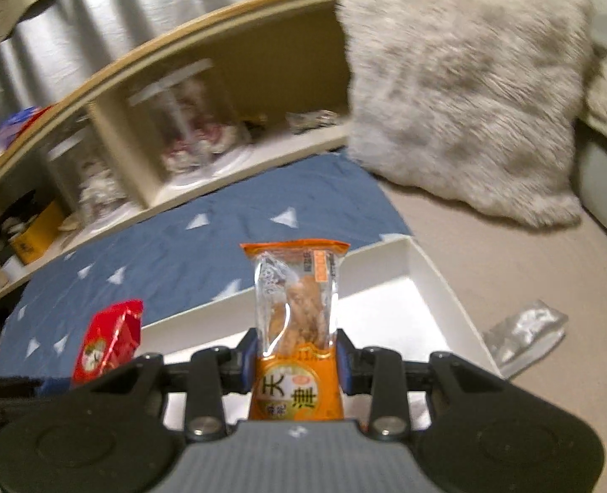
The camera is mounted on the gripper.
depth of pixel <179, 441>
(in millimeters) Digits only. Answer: 49
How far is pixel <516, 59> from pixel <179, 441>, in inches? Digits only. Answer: 15.9
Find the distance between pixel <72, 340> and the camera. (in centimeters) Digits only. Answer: 37.1
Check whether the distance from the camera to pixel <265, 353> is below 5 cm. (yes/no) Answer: No
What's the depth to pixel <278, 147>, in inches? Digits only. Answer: 23.4
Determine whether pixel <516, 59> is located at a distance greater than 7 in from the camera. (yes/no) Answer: Yes
